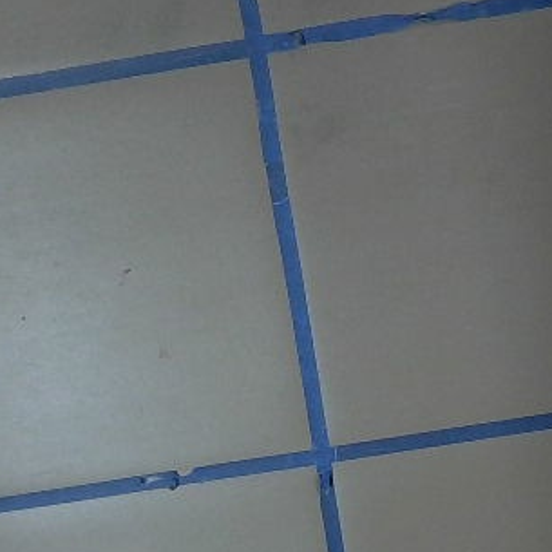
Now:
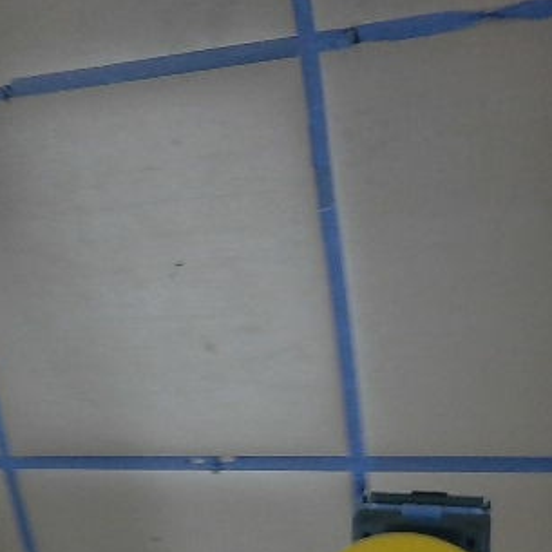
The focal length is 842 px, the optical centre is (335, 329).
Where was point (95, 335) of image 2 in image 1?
[33, 357]
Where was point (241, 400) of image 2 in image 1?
[197, 407]
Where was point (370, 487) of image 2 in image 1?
[335, 479]
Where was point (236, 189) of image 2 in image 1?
[187, 189]
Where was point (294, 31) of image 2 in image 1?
[241, 35]
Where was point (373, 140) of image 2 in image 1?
[322, 133]
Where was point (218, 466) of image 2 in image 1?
[175, 481]
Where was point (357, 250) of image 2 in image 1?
[311, 240]
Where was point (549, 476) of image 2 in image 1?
[502, 440]
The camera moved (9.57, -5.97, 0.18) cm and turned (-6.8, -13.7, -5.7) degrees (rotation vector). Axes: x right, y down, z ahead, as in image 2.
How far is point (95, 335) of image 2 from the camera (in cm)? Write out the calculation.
Match in image 1: (33, 357)
Lens distortion: small
With the camera's turn undone = (33, 357) rotated by (6.8, 13.7, 5.7) degrees = (249, 239)
Disparity in x = 249 - 95 = 154 px
Pixels from centre = 249 - 335 = -86 px
Depth = (focal length * move right - pixels from centre * move ahead) / disparity = (842 * 9.57 - (-86) * 0.18) / 154 = (8057.94 - (-15.48)) / 154 = 8073.42 / 154 = 52.4 cm
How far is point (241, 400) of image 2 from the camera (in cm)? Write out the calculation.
Match in image 1: (197, 407)
Lens distortion: small
With the camera's turn undone = (197, 407) rotated by (6.8, 13.7, 5.7) degrees = (398, 302)
Disparity in x = 398 - 241 = 157 px
Pixels from centre = 398 - 335 = 63 px
Depth = (focal length * move right - pixels from centre * move ahead) / disparity = (842 * 9.57 - 63 * 0.18) / 157 = (8057.94 - 11.34) / 157 = 8046.6 / 157 = 51.3 cm
